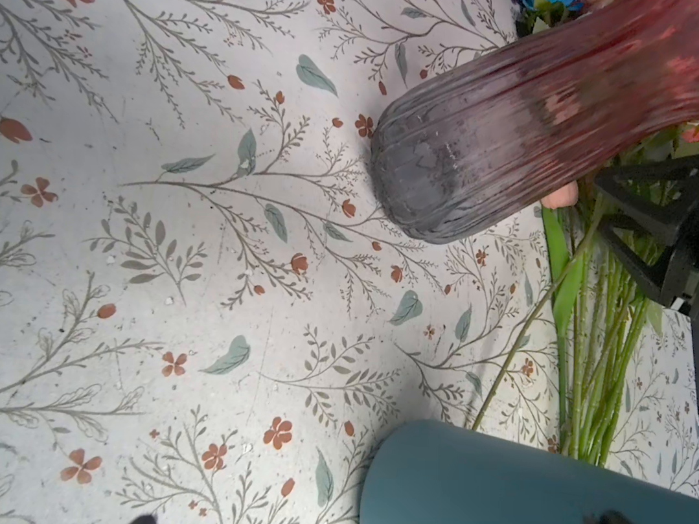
### What's the range from the camera to pixel (x=110, y=49) in centimetres?
Roughly 23.1 cm from the viewpoint.

### Estimate the camera's range to pixel (x=131, y=83). I need it in centimetres.
The camera is 23.4 cm from pixel (x=131, y=83).

### Which one is closer to the lens, pixel (x=293, y=93) or pixel (x=647, y=357), in this image?
Pixel (x=293, y=93), by the look of it.

